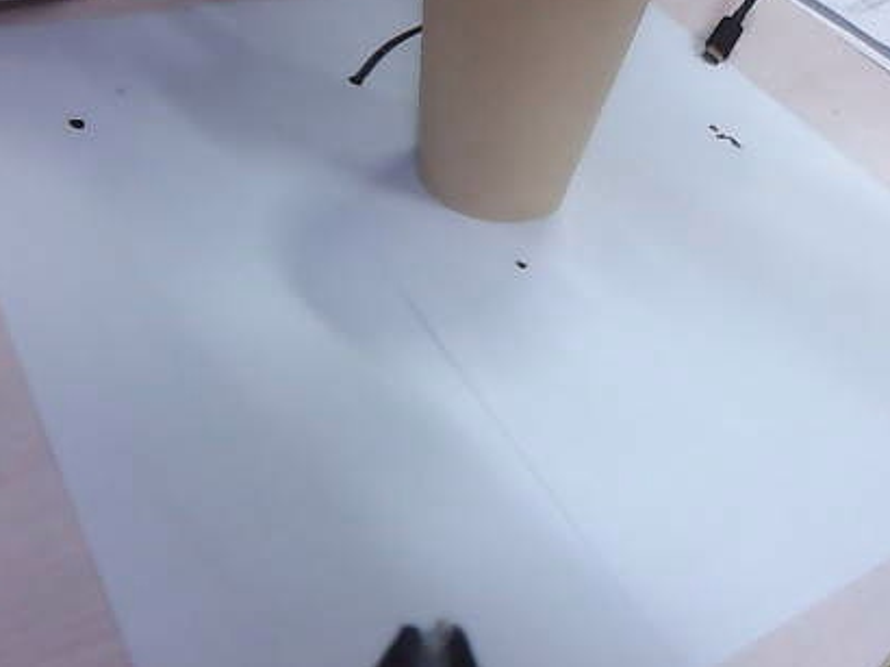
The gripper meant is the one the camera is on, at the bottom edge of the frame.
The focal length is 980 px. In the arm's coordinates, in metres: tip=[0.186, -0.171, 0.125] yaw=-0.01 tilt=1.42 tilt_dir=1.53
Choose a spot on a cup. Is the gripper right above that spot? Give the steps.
Cup: pixel (528, 38)
Where the gripper would land: below the picture
Offset right in the picture ≈ 0.011 m
Offset up in the picture ≈ 0.199 m
Picture right, in the arm's axes = (cos(yaw), sin(yaw)) = (cos(-0.01), sin(-0.01)) = (1.000, -0.010)
Picture up, in the arm's axes = (-sin(yaw), cos(yaw)) = (0.010, 1.000)
Move = offset right · picture right + offset up · picture up = 0.011 · (1.000, -0.010) + 0.199 · (0.010, 1.000) = (0.013, 0.199) m
Goal = tip + move = (0.186, -0.171) + (0.013, 0.199) = (0.199, 0.028) m
Distance to move = √(0.013² + 0.199²) = 0.199 m
Lined up (within 0.02 m)? 0.199 ≥ 0.02, so no
